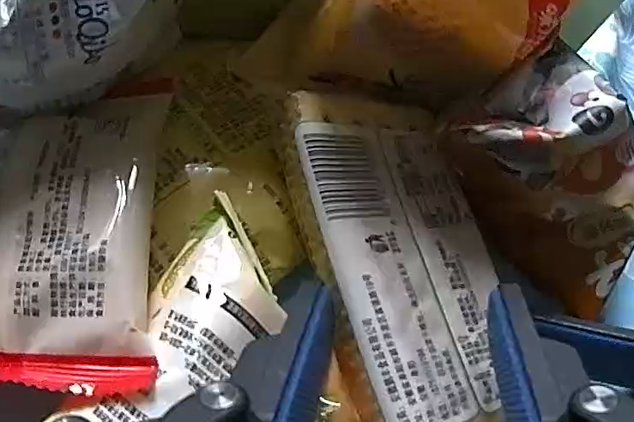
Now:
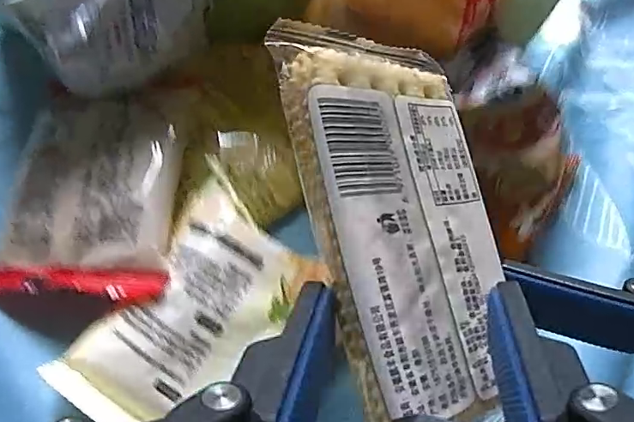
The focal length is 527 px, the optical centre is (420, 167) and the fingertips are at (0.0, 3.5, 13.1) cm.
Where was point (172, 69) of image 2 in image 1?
[132, 72]
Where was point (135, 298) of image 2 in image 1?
[108, 394]
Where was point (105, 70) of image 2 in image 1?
[37, 70]
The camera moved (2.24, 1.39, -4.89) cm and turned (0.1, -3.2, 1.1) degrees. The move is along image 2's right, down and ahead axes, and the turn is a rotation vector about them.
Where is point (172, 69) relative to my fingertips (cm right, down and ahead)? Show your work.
In image 1: (132, 72)
Lens distortion: too large to triangulate
Depth by eye ≈ 19.5 cm
Right of the camera ≈ -10.1 cm
Down from the camera ≈ -4.0 cm
From the fingertips = (right, down, depth) - fingertips = (-10.1, -4.0, 19.5) - (0.0, 3.5, 13.1) = (-10.1, -7.5, 6.4) cm
Between the fingers? no
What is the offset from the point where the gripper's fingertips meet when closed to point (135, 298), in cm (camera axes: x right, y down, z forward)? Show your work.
In image 1: (108, 394)
Lens distortion: too large to triangulate
Depth by eye ≈ 13.9 cm
Right of the camera ≈ -8.6 cm
Down from the camera ≈ 4.0 cm
From the fingertips = (right, down, depth) - fingertips = (-8.6, 4.0, 13.9) - (0.0, 3.5, 13.1) = (-8.6, 0.5, 0.8) cm
Between the fingers? no
